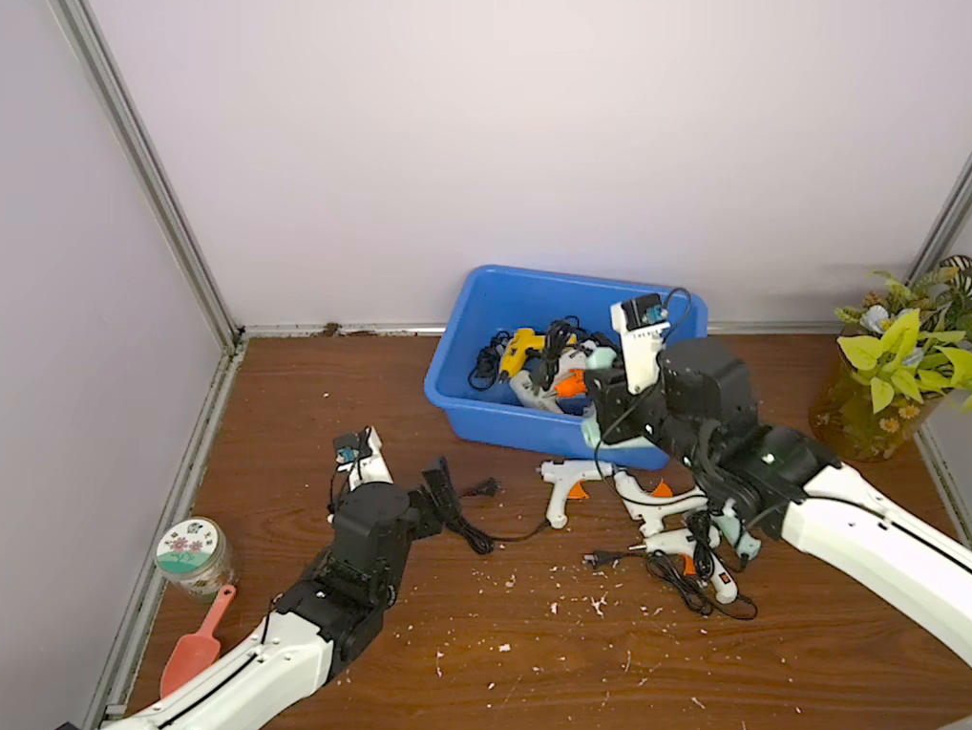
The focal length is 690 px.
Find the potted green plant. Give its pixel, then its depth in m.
(908, 349), 0.884 m
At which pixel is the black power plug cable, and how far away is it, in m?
(439, 493), 0.770 m
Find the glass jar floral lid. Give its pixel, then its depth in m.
(195, 553), 0.881 m
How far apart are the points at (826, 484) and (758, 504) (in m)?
0.052
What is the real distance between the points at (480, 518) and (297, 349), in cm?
51.3
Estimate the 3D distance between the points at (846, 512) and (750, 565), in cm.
46.5
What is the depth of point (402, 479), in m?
0.755
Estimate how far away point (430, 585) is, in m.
0.940
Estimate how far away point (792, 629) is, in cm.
89.7
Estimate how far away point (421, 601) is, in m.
0.931
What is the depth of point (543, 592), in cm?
93.2
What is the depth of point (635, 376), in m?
0.676
